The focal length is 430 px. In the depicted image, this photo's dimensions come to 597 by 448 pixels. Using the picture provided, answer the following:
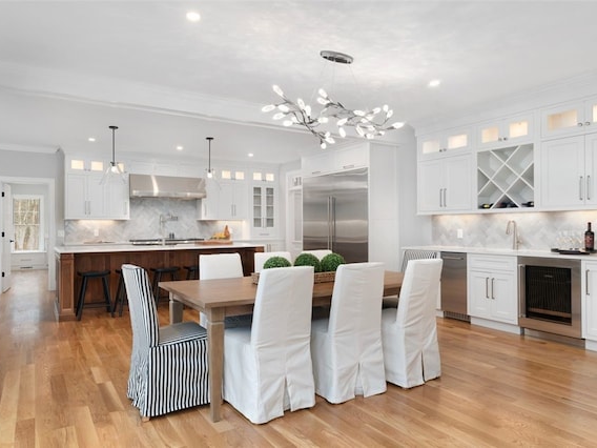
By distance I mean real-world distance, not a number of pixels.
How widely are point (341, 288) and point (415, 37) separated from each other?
1982mm

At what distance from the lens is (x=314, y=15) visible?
2.91 metres

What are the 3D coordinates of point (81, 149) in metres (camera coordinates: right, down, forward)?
(-3.80, -1.30, 7.36)

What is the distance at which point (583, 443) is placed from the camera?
7.88 ft

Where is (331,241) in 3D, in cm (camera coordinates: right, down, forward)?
(52, 27, 677)

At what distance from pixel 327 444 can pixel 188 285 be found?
1.55m

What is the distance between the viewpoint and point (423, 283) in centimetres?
323

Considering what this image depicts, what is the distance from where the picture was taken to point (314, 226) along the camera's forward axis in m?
7.16

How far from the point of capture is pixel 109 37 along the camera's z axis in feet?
10.5

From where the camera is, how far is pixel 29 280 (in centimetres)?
893

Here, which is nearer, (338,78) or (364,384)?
(364,384)

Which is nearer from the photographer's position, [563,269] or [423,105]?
[563,269]

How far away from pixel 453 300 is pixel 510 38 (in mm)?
3138

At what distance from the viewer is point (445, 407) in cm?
287

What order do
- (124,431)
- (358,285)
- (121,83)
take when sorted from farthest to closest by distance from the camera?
(121,83)
(358,285)
(124,431)

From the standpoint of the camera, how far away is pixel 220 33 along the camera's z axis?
314 centimetres

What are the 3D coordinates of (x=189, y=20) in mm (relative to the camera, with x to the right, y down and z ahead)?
(-756, -1411, 2941)

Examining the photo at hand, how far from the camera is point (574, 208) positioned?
4.41 meters

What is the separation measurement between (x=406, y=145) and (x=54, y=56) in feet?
15.0

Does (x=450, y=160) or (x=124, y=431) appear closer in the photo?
(x=124, y=431)

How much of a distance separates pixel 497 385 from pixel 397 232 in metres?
3.05

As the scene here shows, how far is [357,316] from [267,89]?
2.59 m

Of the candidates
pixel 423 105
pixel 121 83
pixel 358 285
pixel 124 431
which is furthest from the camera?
pixel 423 105
